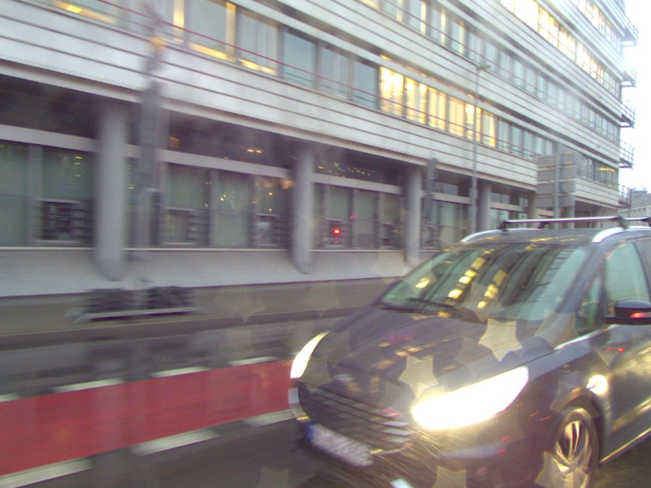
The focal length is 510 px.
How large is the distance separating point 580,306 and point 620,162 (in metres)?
45.5

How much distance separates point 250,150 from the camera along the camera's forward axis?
15190 millimetres

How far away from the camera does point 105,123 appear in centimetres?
1142

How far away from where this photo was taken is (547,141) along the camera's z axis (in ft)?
93.0

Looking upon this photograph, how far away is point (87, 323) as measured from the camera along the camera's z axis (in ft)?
28.5

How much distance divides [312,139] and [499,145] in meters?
12.4

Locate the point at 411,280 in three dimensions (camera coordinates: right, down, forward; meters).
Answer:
(0.72, 0.30, 4.31)

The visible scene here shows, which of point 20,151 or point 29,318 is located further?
point 20,151

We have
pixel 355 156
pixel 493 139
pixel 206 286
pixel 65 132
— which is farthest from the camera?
pixel 493 139

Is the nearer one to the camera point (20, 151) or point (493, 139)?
point (20, 151)

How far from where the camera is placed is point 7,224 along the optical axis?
35.5ft

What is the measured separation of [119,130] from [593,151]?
103 ft

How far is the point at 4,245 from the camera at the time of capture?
34.7 feet

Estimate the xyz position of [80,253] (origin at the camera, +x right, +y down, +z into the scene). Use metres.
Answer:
(-5.55, 0.20, 11.52)

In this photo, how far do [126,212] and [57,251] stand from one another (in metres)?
1.90

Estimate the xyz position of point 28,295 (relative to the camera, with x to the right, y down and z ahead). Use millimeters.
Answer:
(-5963, 990, 10192)

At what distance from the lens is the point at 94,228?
12.0 metres

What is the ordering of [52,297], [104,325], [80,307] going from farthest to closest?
[52,297] → [80,307] → [104,325]

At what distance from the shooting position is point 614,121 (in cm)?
3720

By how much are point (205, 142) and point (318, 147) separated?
13.8 ft

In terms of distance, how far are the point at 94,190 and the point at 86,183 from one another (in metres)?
0.23

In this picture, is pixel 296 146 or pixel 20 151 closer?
pixel 20 151

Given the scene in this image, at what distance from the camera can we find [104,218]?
11428 mm
